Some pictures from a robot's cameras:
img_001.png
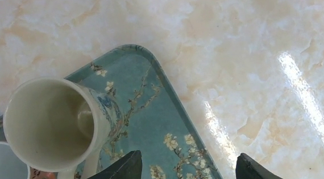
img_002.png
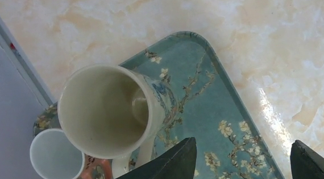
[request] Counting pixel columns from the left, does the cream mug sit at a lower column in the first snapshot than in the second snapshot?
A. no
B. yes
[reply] B.
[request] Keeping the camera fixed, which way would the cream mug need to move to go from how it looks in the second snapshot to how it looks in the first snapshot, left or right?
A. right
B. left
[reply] B.
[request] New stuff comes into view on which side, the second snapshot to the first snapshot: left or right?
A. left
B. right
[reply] B.
